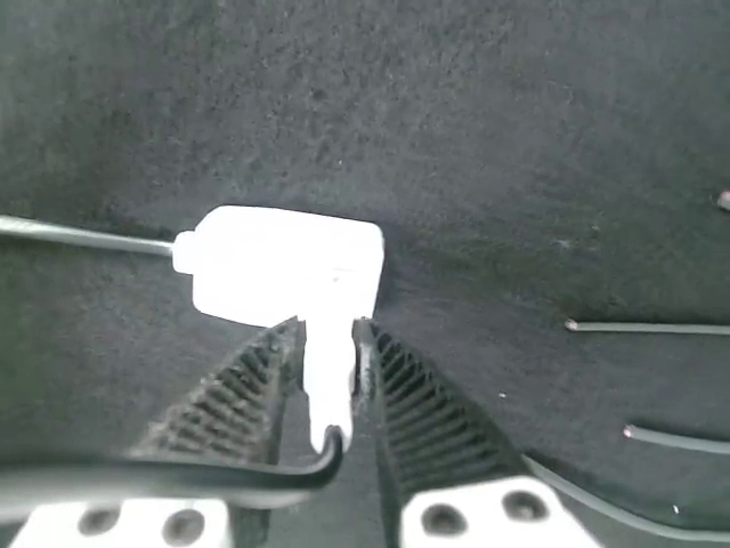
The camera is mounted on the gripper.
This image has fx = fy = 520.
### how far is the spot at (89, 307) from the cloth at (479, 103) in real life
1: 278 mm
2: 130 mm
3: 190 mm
2

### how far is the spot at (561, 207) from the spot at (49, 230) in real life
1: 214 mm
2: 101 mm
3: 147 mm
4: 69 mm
3

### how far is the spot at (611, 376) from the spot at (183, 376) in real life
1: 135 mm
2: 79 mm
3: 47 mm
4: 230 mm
1

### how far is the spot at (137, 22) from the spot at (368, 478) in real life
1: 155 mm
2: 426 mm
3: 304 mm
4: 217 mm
1

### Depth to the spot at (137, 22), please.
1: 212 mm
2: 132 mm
2

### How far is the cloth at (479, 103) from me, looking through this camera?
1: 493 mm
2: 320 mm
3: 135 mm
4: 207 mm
3

